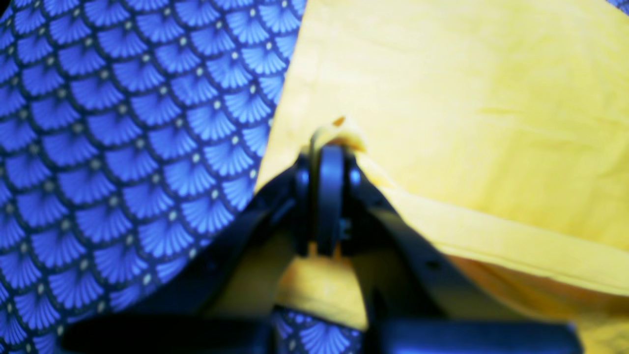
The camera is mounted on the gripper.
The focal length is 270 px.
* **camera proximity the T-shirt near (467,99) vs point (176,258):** point (176,258)
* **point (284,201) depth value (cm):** 8.9
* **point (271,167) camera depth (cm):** 18.4
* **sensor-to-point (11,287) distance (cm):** 15.2
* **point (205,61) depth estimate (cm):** 18.9
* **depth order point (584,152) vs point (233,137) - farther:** point (584,152)
